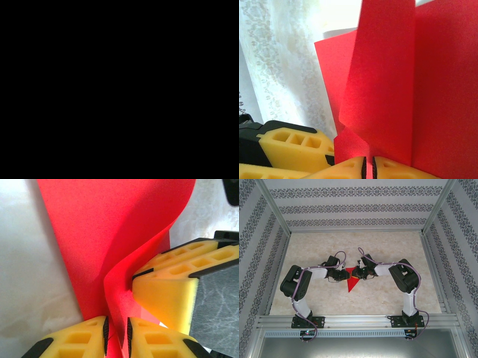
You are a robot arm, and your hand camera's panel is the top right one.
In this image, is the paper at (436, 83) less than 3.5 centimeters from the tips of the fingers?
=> no
